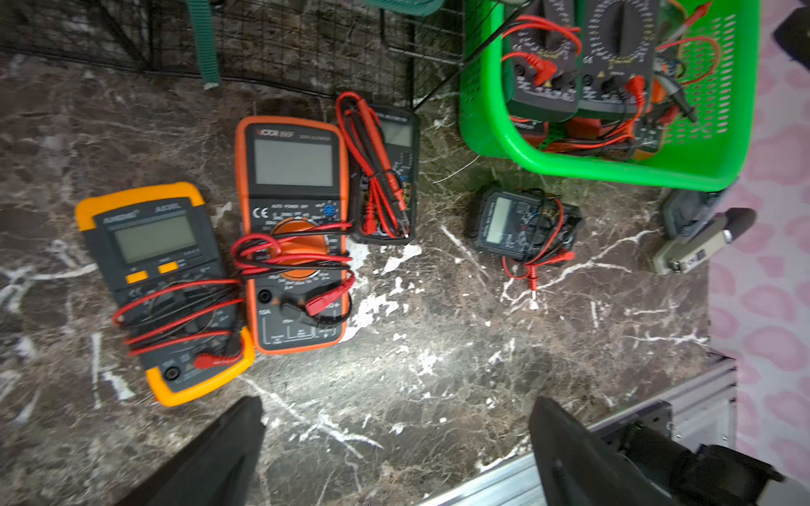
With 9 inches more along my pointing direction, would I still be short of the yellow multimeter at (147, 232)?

nope

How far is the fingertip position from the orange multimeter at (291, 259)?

5.8 inches

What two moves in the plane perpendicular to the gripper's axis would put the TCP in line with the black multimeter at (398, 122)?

right: 0.1 inches and up: 2.8 inches

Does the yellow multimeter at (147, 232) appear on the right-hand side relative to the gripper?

nope

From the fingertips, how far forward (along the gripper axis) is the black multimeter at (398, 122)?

8.5 inches

